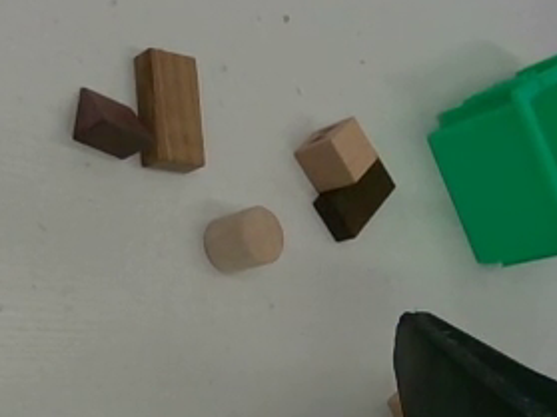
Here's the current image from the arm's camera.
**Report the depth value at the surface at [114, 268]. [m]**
0.358

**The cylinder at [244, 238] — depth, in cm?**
38.2

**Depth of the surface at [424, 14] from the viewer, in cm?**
60.4

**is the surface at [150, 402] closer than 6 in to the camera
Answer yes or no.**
No.

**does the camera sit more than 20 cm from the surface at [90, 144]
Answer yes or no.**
Yes.

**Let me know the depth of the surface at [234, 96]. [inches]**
17.3

